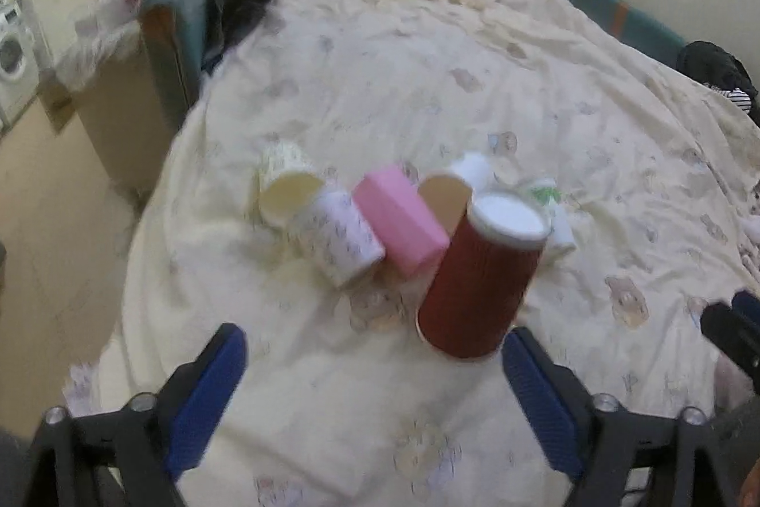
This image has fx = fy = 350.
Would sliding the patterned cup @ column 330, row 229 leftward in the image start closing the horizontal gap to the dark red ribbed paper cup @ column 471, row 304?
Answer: No.
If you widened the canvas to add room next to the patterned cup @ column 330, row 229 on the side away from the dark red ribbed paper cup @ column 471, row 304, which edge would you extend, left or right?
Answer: Left.
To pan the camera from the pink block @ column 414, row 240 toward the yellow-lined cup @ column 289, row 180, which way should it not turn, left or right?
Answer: Right.
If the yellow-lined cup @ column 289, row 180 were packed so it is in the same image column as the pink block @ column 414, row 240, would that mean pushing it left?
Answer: No.
